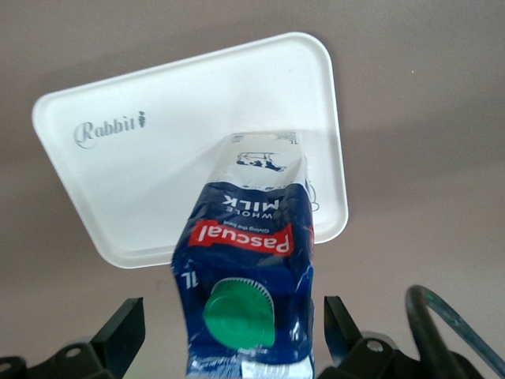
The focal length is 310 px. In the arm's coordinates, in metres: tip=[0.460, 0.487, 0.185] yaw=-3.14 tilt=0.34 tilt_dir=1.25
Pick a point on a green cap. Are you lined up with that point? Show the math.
Green cap: at (239, 307)
Spot straight below the gripper: (234, 301)
Error right in the image ≈ 0.007 m
Error up in the image ≈ 0.021 m
Image right, in the arm's axes = (cos(yaw), sin(yaw)) = (cos(-3.14), sin(-3.14)) = (-1.000, -0.002)
Image up, in the arm's axes = (-sin(yaw), cos(yaw)) = (0.002, -1.000)
Move = error right × image right + error up × image up = 0.007 × (-1.000, -0.002) + 0.021 × (0.002, -1.000) = (-0.007, -0.021) m
New position = tip + move = (0.460, 0.487) + (-0.007, -0.021) = (0.453, 0.466) m
Distance to move = √((-0.007)² + (-0.021)²) = 0.022 m
Lined up (within 0.02 m)? 0.022 ≥ 0.02, so no
